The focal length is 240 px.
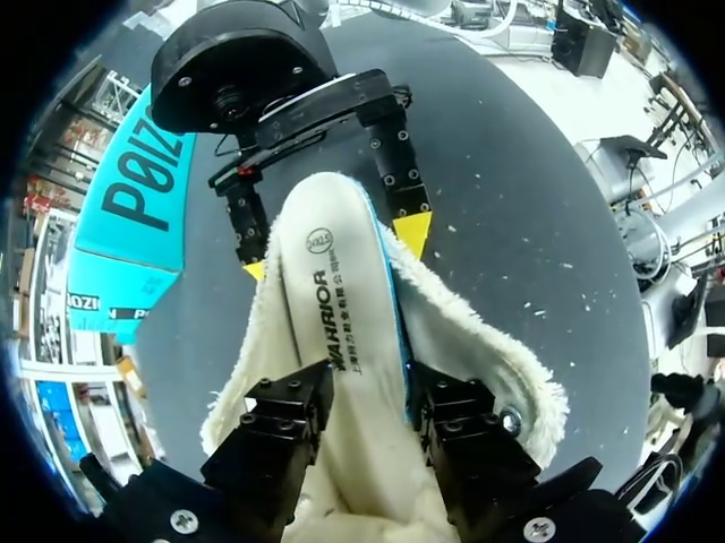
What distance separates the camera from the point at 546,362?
113 mm

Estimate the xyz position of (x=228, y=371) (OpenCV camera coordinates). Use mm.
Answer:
(-124, 83, 173)

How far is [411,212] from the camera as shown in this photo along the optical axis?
4.48 inches

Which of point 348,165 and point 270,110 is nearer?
point 270,110

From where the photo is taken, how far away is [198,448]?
17.5 centimetres

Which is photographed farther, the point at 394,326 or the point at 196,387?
the point at 196,387

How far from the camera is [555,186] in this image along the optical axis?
0.125 meters

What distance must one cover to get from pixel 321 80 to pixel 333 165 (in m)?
0.083

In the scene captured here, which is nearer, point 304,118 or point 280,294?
point 304,118

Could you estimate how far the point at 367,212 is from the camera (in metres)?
0.112

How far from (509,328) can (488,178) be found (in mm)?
100

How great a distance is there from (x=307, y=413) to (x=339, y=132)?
0.201 metres

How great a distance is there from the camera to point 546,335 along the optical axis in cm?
11.6

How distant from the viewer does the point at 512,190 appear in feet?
0.440

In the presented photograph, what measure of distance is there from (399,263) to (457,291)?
5.2 cm

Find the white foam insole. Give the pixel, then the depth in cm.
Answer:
[339, 328], 11.1 cm

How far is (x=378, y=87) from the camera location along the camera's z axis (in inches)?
3.35

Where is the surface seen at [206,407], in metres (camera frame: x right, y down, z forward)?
(-0.166, 0.134, 0.177)
